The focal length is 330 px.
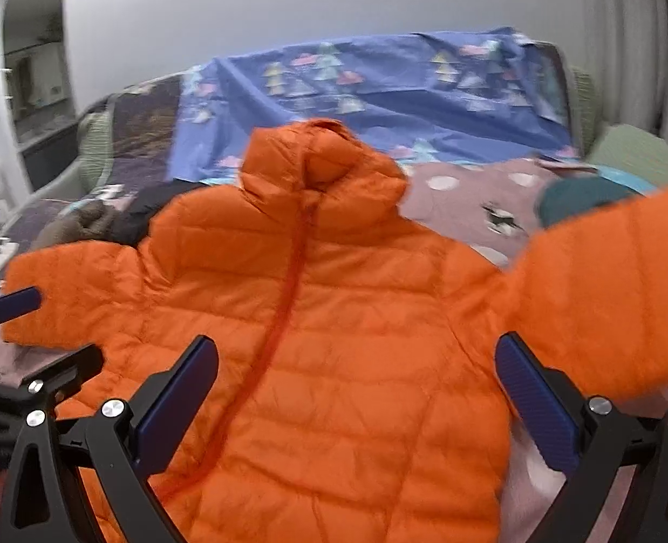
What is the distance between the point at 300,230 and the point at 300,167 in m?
0.076

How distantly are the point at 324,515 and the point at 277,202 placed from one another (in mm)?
315

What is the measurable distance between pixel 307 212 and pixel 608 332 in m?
0.326

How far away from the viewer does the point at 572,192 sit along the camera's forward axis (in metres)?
0.363

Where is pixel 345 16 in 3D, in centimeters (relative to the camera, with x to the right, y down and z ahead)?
(2.8, -99.8, 101.6)

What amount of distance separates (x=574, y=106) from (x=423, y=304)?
1149 mm

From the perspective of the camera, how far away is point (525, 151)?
901 mm

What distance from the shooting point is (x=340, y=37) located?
1064 millimetres

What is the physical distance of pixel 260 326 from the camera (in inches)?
13.38

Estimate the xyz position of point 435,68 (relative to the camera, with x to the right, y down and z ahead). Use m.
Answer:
(0.342, -0.691, 0.933)

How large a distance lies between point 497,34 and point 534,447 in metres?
1.287

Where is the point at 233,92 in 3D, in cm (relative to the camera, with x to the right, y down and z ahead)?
(-39.2, -66.0, 106.9)

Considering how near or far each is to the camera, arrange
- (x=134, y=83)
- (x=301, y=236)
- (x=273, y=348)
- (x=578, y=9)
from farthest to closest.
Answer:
1. (x=134, y=83)
2. (x=578, y=9)
3. (x=301, y=236)
4. (x=273, y=348)

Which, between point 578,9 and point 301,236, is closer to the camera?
point 301,236

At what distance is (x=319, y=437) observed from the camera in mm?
224

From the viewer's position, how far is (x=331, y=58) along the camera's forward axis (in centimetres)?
98.7

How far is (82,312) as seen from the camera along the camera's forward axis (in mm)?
343

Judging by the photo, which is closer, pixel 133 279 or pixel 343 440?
pixel 343 440

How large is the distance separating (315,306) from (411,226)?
0.149 metres

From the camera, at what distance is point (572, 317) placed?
18.6 centimetres

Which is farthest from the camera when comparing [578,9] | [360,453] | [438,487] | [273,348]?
[578,9]

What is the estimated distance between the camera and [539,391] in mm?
76

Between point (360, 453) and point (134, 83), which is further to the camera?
point (134, 83)
